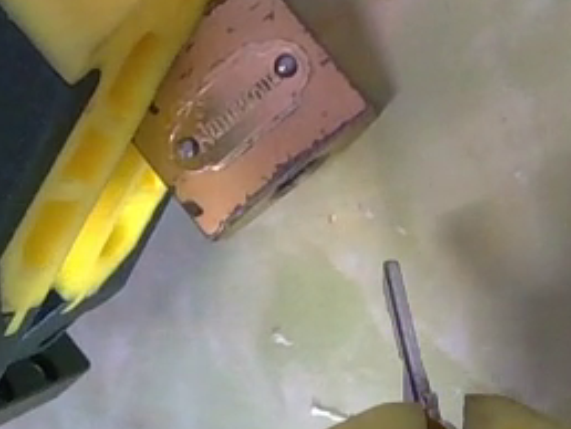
**What's the camera depth reading for the brass-gold padlock at (248, 111) (centimeters)?**
12 cm

**closer to camera: pixel (36, 111) or pixel (277, 284)?**
pixel (36, 111)

**Of pixel (492, 359) and pixel (253, 335), which is a longer way from the camera?**
pixel (253, 335)

**How far away from the viewer does the thin grey metal key at (401, 341) sit (centimeters)?**
12 cm

**At what distance from the camera does pixel (383, 235) appear (centimeters)?**
13 cm

**Let me know whether pixel (457, 43) is farther from the camera than 7 cm.**
yes

**what depth is pixel (76, 328) at
Answer in centimeters.**
25 cm

